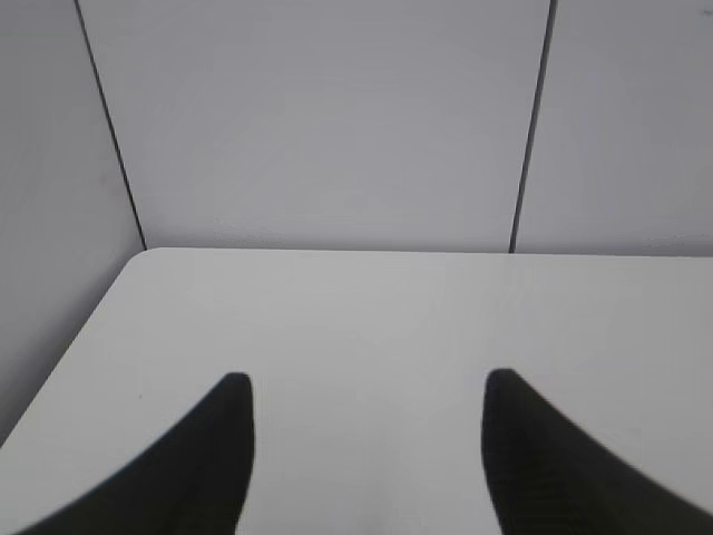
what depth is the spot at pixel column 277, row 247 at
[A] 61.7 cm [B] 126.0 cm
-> A
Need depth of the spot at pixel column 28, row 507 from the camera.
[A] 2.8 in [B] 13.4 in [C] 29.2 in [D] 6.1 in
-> B
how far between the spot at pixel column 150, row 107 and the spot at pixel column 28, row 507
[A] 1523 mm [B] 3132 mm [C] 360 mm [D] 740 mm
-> C
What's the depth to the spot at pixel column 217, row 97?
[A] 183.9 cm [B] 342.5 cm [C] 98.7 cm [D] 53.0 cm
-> D
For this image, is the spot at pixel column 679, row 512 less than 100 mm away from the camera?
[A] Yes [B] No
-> A
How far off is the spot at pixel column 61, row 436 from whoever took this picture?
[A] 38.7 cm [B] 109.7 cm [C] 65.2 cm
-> A
